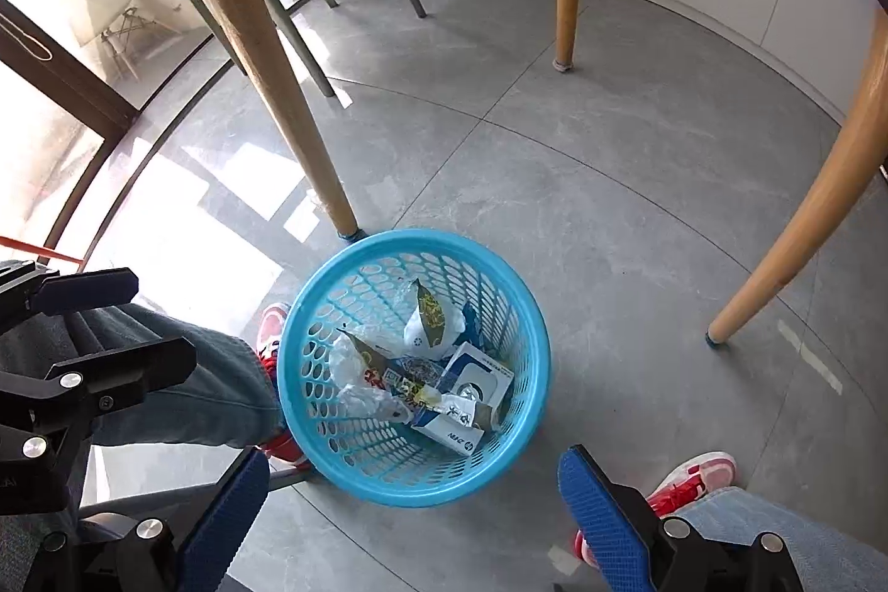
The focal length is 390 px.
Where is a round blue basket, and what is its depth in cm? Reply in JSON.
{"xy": [385, 463], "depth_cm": 42.2}
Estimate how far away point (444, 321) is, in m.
0.46
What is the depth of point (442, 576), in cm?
53.4
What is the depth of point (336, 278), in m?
0.41
